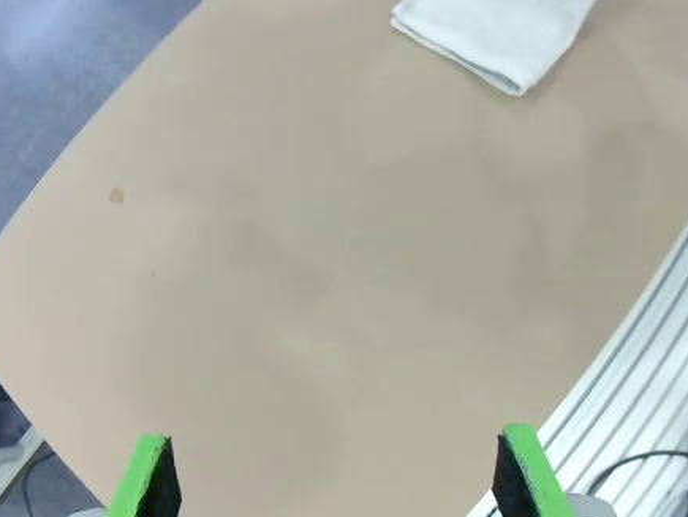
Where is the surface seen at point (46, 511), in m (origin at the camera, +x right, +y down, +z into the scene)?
(-0.880, 0.738, 1.419)

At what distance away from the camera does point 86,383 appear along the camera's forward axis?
0.567 meters

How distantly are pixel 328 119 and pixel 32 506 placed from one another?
151.7 cm

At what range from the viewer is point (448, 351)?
53.8 cm

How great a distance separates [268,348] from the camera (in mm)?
555

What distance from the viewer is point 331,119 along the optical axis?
23.50 inches

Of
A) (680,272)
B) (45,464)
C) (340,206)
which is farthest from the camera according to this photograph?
(45,464)

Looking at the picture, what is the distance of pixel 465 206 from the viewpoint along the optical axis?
1.853ft

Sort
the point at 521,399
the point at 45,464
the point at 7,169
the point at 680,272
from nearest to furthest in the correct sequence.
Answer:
the point at 521,399 < the point at 680,272 < the point at 45,464 < the point at 7,169

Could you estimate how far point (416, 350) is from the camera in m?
0.541

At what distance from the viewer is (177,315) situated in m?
0.571

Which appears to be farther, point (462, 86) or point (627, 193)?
point (462, 86)

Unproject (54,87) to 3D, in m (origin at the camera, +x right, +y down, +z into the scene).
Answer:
(-0.961, -0.580, 1.694)

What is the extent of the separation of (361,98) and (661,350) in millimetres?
479

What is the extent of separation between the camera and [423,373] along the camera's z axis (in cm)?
53.6

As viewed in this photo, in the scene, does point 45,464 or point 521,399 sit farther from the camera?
point 45,464

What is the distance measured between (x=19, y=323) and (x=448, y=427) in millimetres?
488

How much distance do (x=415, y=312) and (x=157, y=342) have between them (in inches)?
10.42

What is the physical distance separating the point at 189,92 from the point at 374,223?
0.263 m

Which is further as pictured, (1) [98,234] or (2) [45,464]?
(2) [45,464]

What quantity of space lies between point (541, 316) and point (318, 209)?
9.70 inches

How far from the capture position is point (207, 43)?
63.4cm

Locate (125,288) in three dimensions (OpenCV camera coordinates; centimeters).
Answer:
(-23.3, 3.1, 58.3)
